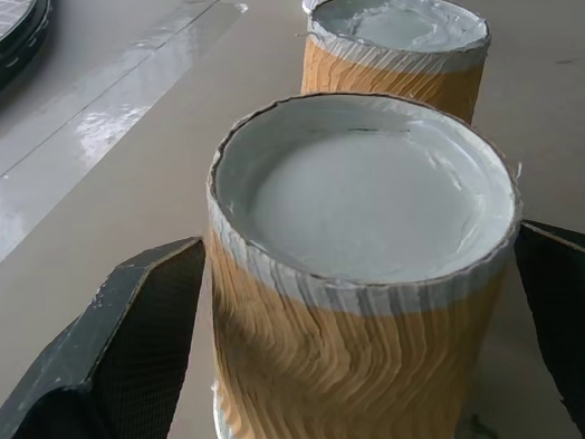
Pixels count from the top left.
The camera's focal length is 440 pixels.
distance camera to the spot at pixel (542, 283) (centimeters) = 8.3
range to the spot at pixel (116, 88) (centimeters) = 25.0
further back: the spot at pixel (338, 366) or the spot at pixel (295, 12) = spot at pixel (295, 12)
